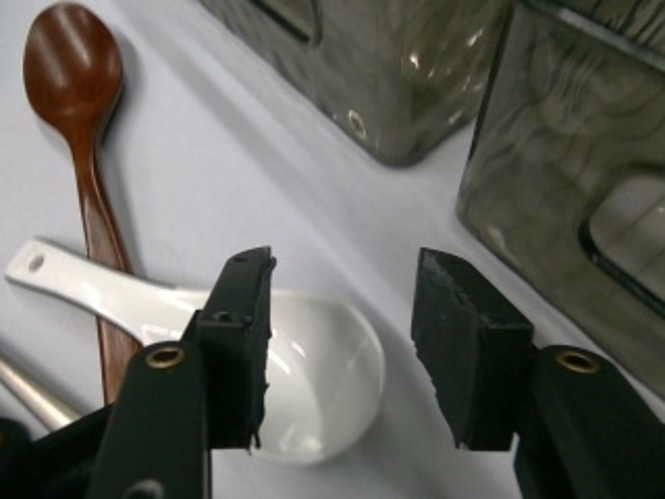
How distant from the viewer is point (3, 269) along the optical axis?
15.1 cm

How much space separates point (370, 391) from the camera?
0.363 feet

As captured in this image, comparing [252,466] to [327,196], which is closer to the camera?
[252,466]

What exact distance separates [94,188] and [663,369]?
17.0 centimetres

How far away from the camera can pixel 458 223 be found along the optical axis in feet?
0.47

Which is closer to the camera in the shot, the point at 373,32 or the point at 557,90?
the point at 557,90

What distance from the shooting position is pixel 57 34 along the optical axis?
0.569 feet

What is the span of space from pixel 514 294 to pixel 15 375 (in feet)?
0.49

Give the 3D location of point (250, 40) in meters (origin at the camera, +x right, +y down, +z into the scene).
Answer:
(-0.033, -0.083, 0.177)

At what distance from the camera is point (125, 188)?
0.16 metres

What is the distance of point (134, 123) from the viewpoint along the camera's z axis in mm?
174

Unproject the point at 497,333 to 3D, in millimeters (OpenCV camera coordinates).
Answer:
(24, 12, 68)

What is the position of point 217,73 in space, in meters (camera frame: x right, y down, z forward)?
(-0.047, -0.072, 0.181)

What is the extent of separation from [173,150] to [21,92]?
0.09 metres

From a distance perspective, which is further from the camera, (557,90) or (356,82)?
(356,82)

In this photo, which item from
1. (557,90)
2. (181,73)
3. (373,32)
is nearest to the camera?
(557,90)

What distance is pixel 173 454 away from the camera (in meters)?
0.05

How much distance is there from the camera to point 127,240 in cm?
15.1

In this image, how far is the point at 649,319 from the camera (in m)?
0.10

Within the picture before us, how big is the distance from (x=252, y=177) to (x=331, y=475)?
9.7 centimetres

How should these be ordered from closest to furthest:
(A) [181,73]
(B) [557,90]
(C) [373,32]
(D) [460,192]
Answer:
(B) [557,90] < (C) [373,32] < (D) [460,192] < (A) [181,73]

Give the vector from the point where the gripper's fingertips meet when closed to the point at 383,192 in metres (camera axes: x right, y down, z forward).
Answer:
(0.016, -0.025, 0.037)

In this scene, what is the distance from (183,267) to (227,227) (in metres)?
0.02

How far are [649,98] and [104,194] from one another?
14.9cm

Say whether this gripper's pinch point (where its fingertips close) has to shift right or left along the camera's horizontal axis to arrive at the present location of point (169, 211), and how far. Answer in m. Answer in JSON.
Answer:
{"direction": "left", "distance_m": 0.057}

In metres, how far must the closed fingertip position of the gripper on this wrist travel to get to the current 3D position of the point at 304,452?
0.05

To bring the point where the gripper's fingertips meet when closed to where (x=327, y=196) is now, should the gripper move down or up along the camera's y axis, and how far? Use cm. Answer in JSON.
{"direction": "up", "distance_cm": 2.4}
